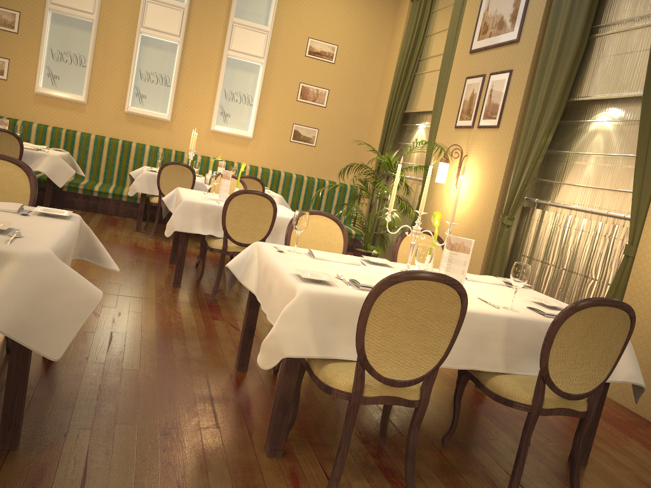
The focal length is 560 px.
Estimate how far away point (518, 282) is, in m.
2.65
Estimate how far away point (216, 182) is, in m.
5.44
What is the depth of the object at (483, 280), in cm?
345.2
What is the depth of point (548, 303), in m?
3.01
